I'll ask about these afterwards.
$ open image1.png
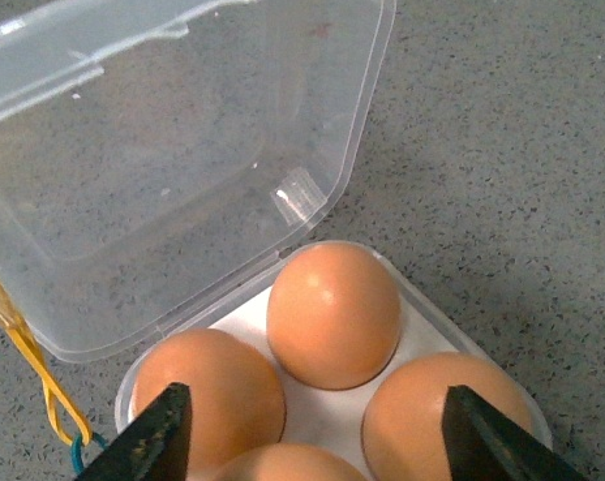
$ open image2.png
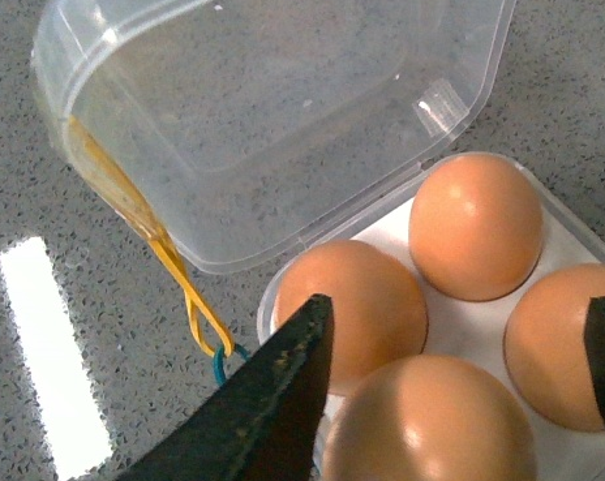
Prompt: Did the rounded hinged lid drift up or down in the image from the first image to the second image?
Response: up

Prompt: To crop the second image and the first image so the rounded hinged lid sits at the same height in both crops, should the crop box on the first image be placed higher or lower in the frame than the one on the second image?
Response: lower

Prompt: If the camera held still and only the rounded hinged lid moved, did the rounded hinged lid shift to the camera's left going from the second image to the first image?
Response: yes

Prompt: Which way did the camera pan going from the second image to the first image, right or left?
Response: right

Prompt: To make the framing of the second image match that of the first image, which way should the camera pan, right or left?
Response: right

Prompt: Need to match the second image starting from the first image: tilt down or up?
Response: down

